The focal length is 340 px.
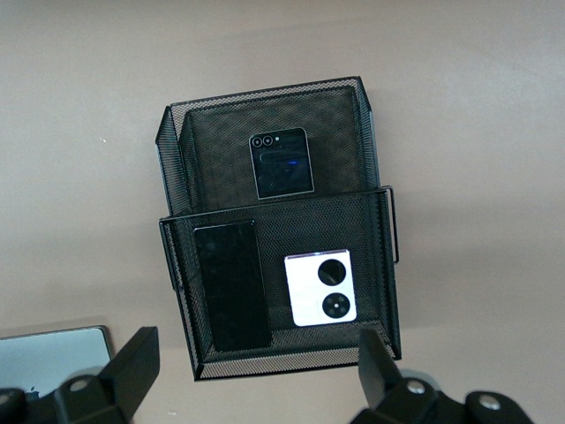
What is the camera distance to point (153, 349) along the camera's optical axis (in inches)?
5.68

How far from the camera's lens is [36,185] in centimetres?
53.0

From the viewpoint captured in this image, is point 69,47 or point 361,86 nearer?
point 361,86

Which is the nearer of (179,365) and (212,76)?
(212,76)

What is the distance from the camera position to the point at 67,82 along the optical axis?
501 millimetres

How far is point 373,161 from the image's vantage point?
0.387 m

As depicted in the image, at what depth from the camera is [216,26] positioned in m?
0.480

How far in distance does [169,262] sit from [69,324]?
0.316 meters

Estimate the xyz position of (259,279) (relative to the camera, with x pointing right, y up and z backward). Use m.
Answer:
(-0.029, -0.078, -0.405)

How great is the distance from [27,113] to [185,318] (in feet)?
1.316

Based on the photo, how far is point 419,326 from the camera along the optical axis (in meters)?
0.543

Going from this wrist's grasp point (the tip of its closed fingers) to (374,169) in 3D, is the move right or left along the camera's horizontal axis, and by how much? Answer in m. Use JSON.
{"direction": "right", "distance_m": 0.113}

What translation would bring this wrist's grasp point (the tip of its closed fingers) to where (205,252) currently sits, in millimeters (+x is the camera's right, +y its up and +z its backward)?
(-82, 14, -237)

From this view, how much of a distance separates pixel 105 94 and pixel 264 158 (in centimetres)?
27.4

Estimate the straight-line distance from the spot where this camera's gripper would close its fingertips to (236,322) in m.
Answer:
0.270

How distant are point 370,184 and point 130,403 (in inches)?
14.38

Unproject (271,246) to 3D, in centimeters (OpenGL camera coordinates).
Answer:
(-2.0, -5.2, -52.8)

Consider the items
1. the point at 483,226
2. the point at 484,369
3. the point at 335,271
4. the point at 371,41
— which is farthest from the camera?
the point at 484,369

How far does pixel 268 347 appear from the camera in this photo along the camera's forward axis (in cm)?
43.6

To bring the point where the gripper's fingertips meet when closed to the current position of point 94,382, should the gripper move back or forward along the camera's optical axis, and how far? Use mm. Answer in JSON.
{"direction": "back", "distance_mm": 55}

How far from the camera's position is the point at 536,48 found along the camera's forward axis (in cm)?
46.6

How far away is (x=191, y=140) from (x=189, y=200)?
0.097m

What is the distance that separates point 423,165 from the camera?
500 mm

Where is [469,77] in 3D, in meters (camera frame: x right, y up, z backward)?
(0.260, 0.191, -0.476)

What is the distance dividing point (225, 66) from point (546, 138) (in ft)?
1.550

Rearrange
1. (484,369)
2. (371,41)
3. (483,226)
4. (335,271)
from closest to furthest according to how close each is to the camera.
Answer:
1. (335,271)
2. (371,41)
3. (483,226)
4. (484,369)
